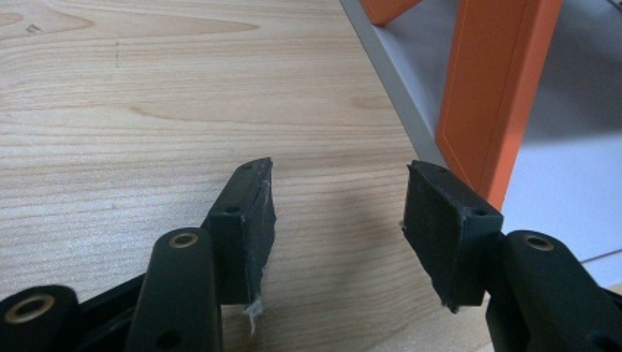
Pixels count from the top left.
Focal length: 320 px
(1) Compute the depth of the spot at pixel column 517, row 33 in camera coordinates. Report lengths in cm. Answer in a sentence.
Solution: The range from the camera to the spot at pixel column 517, row 33 is 8.9 cm.
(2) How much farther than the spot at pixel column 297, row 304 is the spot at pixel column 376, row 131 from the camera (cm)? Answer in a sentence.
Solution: With the spot at pixel column 297, row 304 set to zero depth, the spot at pixel column 376, row 131 sits at 4.3 cm.
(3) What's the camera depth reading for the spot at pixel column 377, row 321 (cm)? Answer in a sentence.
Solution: From the lens, the spot at pixel column 377, row 321 is about 9.7 cm away.
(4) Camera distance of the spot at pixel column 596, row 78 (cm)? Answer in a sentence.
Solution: The image puts the spot at pixel column 596, row 78 at a depth of 19.0 cm.
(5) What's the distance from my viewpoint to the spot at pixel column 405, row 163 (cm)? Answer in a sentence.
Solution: The distance from the camera to the spot at pixel column 405, row 163 is 13.3 cm.
